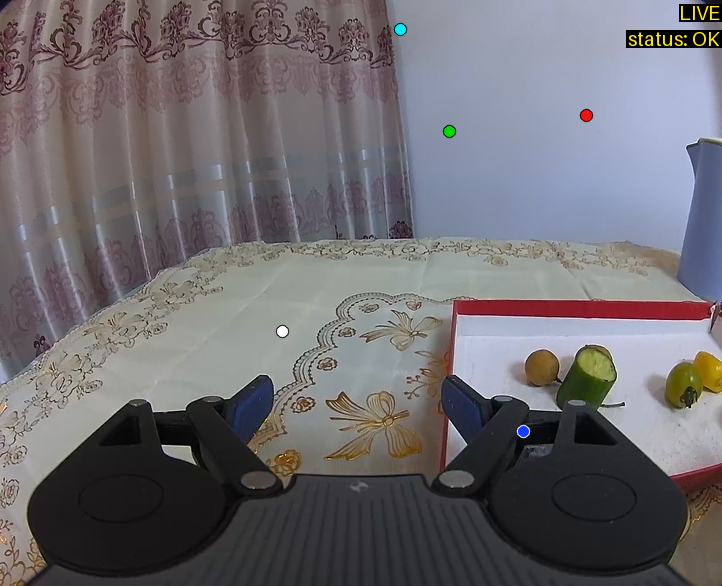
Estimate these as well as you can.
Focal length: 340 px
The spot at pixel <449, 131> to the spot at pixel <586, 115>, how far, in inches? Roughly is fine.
~20 inches
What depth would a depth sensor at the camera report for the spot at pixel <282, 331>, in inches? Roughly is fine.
~13 inches
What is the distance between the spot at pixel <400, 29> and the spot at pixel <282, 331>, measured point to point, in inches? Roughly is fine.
~50 inches
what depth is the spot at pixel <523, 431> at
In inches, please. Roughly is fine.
~3 inches
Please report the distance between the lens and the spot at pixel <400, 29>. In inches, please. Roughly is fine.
~38 inches
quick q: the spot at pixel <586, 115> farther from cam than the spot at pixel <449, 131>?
no
